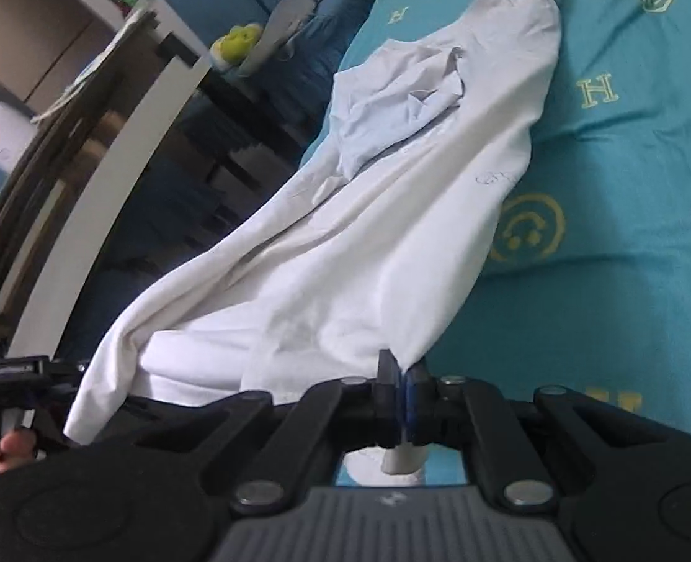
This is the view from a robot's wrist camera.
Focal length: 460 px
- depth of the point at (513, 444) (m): 0.070
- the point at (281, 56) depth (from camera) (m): 1.146
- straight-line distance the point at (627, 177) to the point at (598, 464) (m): 0.370
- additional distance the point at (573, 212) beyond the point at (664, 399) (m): 0.112
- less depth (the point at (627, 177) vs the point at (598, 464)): point at (598, 464)
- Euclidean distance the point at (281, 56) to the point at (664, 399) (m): 1.198
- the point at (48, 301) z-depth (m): 0.718
